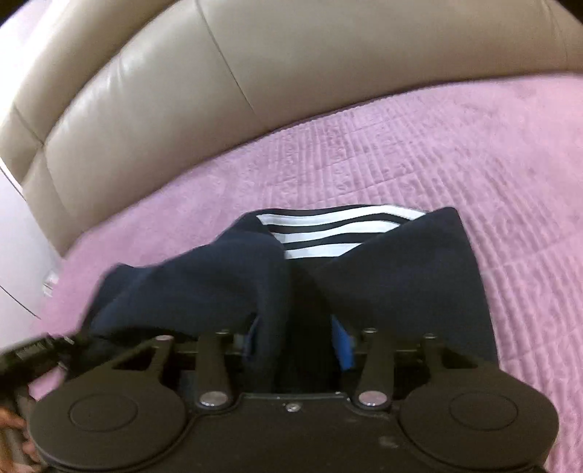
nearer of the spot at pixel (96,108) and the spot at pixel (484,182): spot at pixel (484,182)
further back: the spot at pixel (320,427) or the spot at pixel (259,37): spot at pixel (259,37)
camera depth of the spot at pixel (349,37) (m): 0.320
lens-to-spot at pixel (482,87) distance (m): 0.304
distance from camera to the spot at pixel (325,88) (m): 0.388
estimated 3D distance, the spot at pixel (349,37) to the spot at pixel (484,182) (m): 0.313
